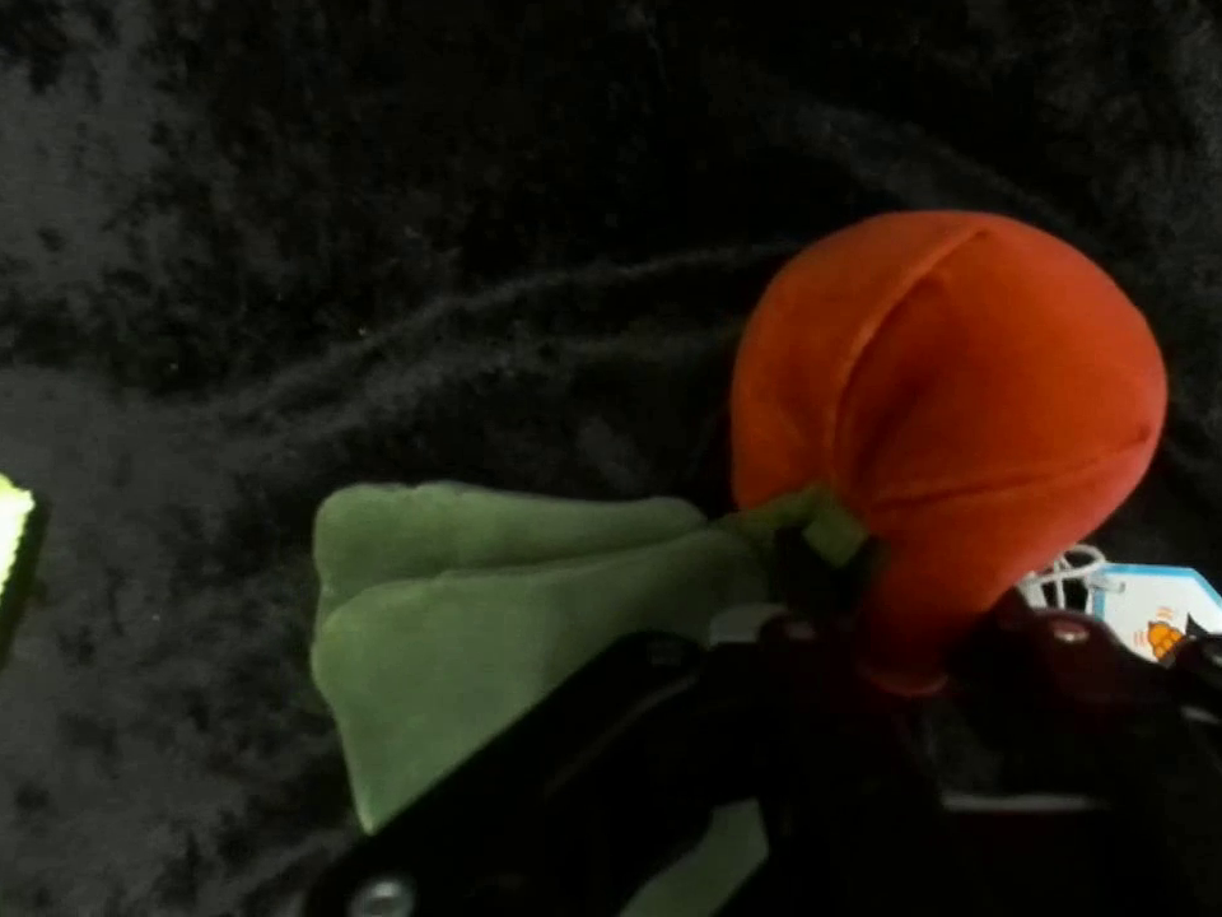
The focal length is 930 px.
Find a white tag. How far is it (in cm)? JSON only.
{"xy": [1157, 603], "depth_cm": 19.6}
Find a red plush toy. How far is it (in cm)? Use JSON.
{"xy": [947, 390], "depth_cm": 14.1}
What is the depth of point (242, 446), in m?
0.19
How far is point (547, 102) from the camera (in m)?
0.20
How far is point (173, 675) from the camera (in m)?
0.19
